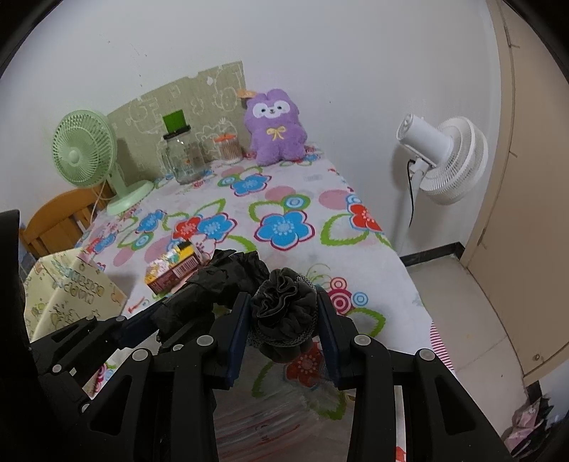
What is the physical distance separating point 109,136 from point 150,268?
373mm

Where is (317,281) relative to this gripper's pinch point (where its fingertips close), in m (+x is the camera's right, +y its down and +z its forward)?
(0.035, 0.002, 0.091)

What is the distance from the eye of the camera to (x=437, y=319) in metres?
0.80

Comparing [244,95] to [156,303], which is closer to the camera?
[156,303]

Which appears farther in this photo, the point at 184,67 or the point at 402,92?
the point at 402,92

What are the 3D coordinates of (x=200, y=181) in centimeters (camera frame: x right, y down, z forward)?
(-19.7, -14.9, 48.8)

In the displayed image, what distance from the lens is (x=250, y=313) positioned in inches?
4.32

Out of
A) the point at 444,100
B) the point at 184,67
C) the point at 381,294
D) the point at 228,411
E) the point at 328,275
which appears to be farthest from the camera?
the point at 444,100

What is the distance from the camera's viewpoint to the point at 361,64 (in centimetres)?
44.4

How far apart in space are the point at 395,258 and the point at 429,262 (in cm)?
109.4

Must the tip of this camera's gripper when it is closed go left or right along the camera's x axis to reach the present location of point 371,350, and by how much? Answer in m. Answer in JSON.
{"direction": "right", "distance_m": 0.032}

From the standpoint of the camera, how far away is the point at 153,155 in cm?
56.4

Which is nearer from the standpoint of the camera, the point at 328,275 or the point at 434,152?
the point at 328,275

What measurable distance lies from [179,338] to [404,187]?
85.5 cm

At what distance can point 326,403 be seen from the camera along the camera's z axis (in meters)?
0.13

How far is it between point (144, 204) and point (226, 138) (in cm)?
26.4

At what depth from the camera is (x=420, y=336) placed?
0.15 metres

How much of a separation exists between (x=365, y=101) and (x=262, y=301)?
671 mm

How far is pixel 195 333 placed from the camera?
12.5 cm

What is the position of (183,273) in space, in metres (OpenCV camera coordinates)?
(-0.115, 0.035, 0.236)

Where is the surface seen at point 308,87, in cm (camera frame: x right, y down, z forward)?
(7.3, -43.5, 49.5)

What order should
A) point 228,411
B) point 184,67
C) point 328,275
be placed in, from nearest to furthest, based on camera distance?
point 228,411, point 328,275, point 184,67

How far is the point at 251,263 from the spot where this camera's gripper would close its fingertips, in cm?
5.0

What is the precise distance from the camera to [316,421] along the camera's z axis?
110 mm

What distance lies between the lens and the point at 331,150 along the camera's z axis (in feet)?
2.05

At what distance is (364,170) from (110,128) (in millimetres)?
754

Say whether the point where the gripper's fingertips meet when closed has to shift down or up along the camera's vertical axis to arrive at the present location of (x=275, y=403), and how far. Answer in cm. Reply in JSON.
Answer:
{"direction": "down", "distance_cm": 8.7}
